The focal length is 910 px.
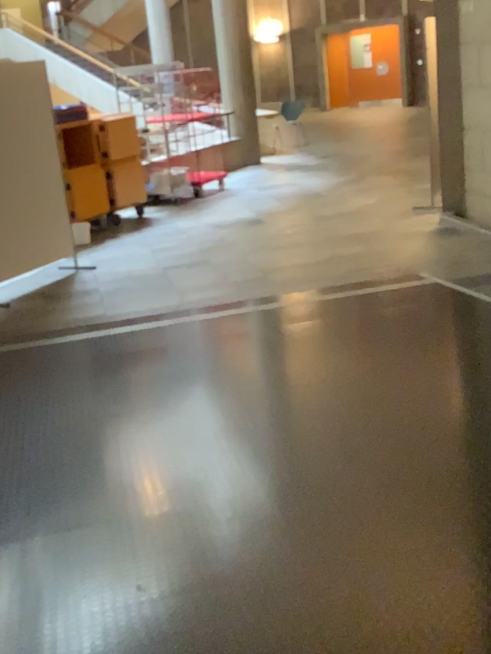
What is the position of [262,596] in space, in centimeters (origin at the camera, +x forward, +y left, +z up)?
(270, -5, -78)

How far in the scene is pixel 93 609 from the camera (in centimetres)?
274

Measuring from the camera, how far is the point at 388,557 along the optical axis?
2.84m

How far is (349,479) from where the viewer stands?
3.42 m

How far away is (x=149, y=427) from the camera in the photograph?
4213mm

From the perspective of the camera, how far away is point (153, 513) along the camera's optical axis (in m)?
3.33

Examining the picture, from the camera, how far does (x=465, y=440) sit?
3.65m

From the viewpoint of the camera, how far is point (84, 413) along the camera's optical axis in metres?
4.49

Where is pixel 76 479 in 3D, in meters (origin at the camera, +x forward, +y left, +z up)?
(3.73, 0.69, -0.62)

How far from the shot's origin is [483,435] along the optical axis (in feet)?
12.0

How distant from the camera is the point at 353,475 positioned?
3.45 m
